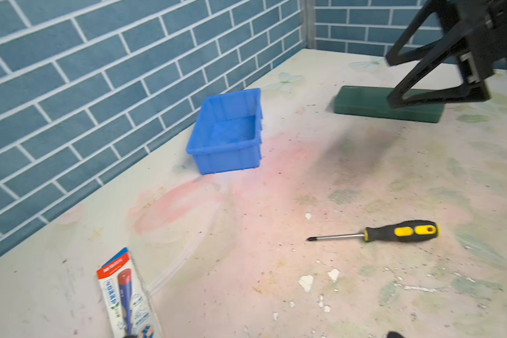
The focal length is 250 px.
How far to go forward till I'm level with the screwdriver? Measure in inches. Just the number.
7.2
